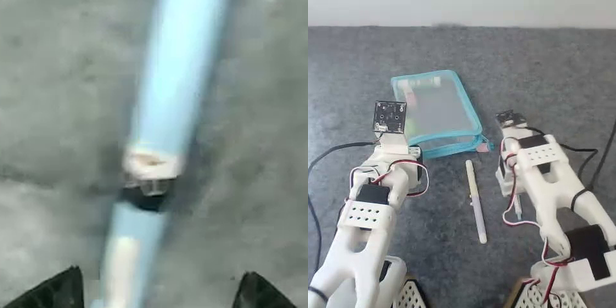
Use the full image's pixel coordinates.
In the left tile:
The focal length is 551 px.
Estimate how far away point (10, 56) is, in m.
0.114
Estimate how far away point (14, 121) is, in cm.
12.0
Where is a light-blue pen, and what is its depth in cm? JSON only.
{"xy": [161, 117], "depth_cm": 11.3}
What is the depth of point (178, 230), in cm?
13.1
